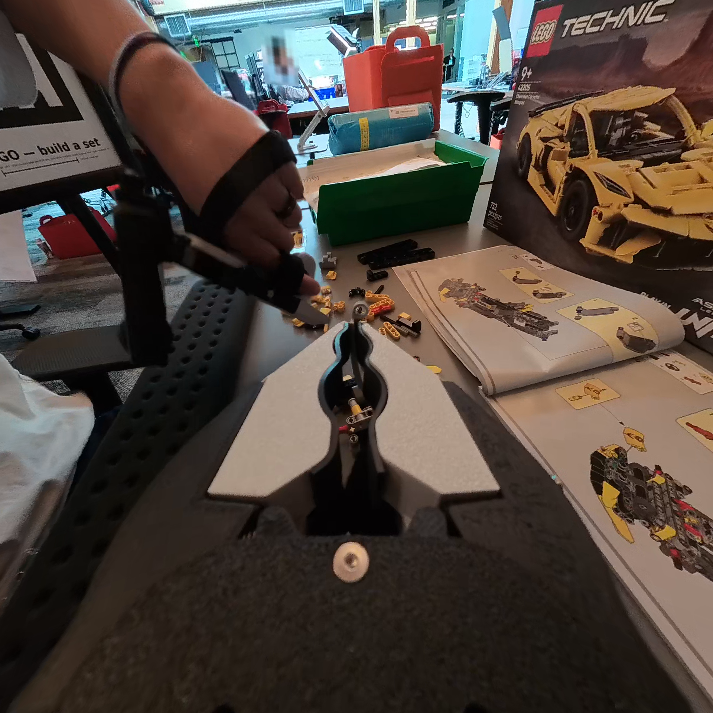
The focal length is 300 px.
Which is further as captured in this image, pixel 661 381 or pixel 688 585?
pixel 661 381

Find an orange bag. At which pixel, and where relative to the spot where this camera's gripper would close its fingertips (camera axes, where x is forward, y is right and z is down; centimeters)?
(393, 77), offset (93.1, 13.6, -99.6)

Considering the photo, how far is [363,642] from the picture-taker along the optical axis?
41mm

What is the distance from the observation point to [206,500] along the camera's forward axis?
0.207 feet

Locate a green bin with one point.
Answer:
(397, 200)

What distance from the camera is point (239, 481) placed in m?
0.066

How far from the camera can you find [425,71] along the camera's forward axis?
1101 millimetres

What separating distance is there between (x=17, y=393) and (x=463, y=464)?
0.410m

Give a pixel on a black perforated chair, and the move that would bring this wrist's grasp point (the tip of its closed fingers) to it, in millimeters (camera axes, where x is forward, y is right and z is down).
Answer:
[173,386], offset (132, -173, 43)

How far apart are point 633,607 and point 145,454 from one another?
0.330 metres

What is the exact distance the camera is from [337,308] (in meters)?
0.384

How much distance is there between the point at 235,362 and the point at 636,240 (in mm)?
440

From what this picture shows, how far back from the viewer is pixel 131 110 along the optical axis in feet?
0.681

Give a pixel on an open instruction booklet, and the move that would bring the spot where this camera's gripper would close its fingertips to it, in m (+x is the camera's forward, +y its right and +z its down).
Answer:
(540,320), offset (0.167, 0.197, -0.023)

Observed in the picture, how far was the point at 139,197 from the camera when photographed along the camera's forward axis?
0.192 metres

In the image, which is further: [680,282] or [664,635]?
[680,282]

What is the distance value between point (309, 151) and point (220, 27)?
578.6cm

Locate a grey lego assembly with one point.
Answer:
(358, 417)

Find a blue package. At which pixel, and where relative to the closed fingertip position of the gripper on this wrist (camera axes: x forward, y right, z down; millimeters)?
[380, 127], offset (898, 84, -789)

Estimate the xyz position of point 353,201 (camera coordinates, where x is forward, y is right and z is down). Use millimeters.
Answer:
(484, -5, -250)

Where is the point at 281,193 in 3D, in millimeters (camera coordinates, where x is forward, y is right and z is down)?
(226, -57, -123)

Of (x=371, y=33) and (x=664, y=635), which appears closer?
(x=664, y=635)

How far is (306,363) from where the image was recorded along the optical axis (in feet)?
0.344
